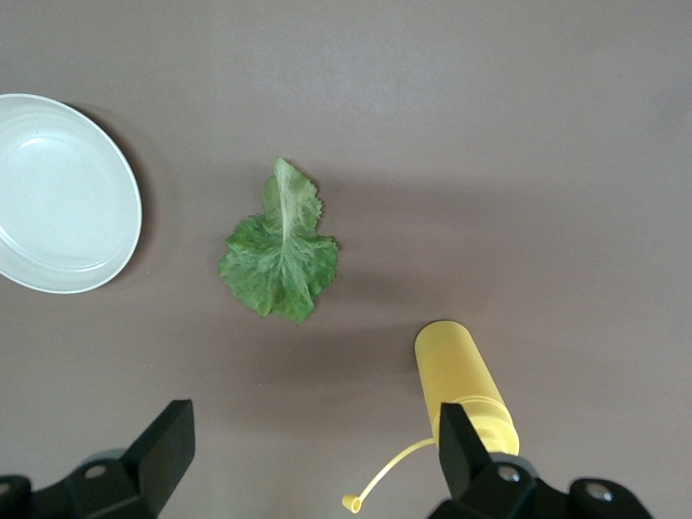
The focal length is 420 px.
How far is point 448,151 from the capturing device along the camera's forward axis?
0.41 metres

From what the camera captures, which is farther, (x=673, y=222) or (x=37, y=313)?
(x=37, y=313)

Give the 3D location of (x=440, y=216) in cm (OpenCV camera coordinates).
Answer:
(9.4, -4.6, 43.0)

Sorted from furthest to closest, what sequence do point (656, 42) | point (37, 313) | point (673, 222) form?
point (37, 313)
point (673, 222)
point (656, 42)

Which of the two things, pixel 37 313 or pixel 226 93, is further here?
pixel 37 313

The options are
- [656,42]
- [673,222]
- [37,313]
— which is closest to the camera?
[656,42]

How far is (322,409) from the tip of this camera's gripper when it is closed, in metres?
0.36

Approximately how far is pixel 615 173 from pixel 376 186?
0.24m

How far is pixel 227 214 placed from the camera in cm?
43.9

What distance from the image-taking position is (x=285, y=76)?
0.40 metres

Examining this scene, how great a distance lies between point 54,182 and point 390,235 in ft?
1.16

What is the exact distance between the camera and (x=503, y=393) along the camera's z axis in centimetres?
49.1

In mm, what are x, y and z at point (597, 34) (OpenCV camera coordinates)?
(225, -206, 375)

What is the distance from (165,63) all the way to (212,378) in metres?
0.35

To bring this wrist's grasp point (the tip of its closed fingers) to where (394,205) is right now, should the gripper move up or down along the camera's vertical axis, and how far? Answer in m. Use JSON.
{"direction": "up", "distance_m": 0.116}

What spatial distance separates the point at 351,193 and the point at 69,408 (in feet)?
1.46

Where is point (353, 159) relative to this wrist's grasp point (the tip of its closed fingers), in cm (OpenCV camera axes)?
(1.5, -16.1, 25.3)

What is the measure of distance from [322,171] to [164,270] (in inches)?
8.15

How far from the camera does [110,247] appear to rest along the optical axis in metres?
0.44

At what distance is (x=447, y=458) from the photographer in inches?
5.41

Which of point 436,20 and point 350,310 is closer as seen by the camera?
point 436,20

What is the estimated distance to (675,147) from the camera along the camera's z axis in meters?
0.40

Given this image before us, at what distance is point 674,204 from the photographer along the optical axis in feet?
1.37

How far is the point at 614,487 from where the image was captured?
0.10m

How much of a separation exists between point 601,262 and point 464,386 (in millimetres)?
222

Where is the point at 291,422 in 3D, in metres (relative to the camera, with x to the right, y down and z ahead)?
(-0.071, 0.198, 0.514)

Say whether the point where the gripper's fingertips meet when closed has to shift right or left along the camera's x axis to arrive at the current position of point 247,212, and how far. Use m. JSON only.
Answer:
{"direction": "left", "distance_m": 0.095}
